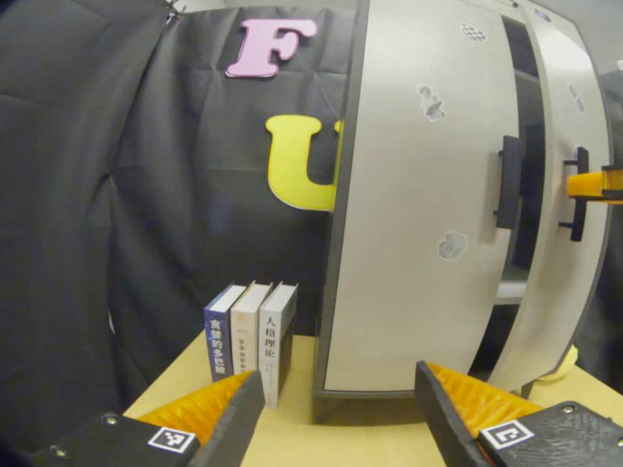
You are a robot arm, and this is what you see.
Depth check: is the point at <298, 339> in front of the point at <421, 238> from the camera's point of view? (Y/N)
N.
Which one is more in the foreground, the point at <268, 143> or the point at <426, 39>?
The point at <426, 39>.
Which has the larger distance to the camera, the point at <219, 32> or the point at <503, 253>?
The point at <219, 32>.
